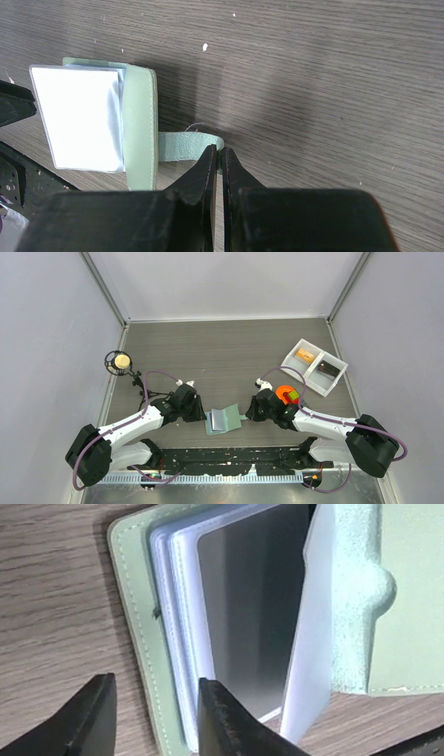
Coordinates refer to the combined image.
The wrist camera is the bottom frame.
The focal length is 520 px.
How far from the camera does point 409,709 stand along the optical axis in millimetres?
291

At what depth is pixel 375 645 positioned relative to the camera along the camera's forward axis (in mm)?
218

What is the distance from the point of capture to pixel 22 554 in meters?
0.146

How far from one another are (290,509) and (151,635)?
0.063 m

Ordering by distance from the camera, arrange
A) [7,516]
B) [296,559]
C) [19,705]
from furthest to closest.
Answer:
1. [296,559]
2. [19,705]
3. [7,516]

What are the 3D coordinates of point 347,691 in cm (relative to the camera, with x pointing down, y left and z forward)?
(2.7, -5.3, 23.3)

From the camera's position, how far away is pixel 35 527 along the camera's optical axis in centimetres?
14.5

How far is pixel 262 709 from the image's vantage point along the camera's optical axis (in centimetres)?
21.6

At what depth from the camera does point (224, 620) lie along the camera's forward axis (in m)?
0.183

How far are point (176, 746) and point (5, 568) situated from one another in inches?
3.81

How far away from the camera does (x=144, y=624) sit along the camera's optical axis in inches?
6.79

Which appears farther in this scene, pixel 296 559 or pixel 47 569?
pixel 296 559

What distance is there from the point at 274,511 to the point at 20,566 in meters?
0.083

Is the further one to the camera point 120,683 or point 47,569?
point 120,683

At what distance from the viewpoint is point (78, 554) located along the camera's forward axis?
6.13 inches

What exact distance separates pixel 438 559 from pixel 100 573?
0.403ft

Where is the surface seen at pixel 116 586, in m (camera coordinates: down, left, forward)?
(-0.014, 0.035, 0.167)
